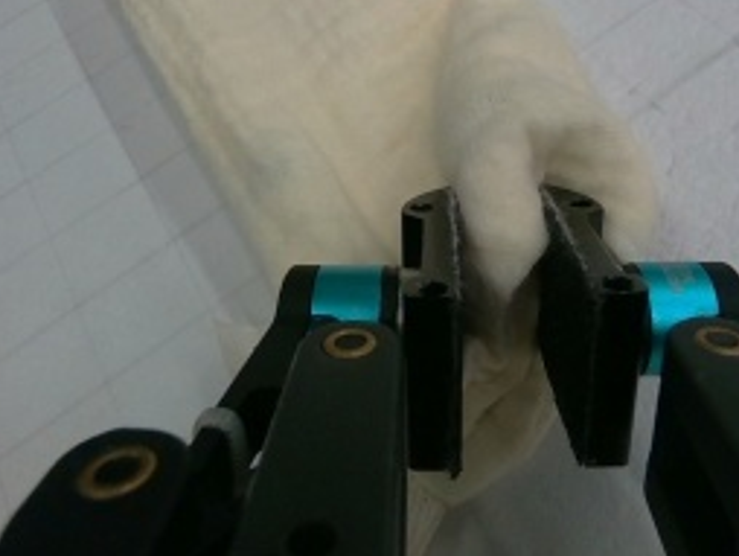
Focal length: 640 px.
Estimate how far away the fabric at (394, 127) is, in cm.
12.9
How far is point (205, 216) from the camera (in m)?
0.132
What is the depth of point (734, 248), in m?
0.110
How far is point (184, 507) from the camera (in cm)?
5.2
